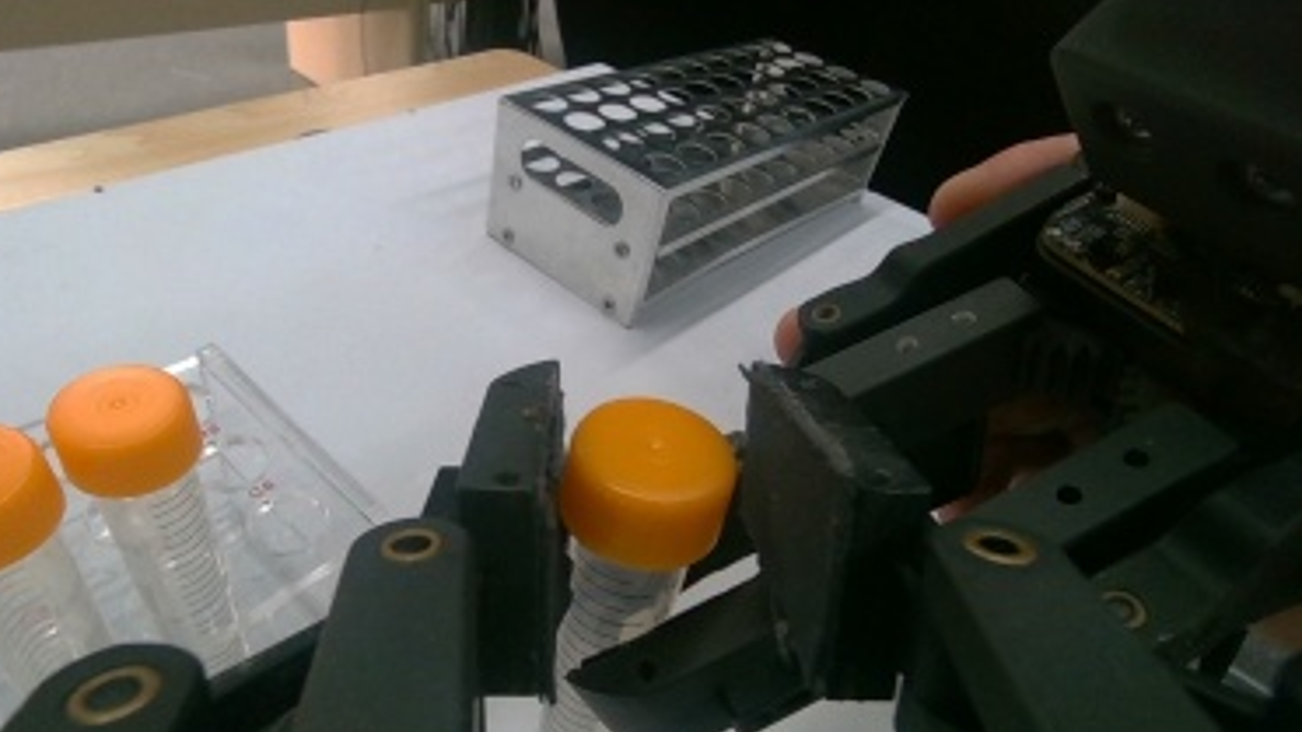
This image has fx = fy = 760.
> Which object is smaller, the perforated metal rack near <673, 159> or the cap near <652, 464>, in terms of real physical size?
the cap
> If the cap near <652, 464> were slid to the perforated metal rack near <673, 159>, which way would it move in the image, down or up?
up
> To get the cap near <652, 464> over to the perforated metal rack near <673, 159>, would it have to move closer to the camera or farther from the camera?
farther
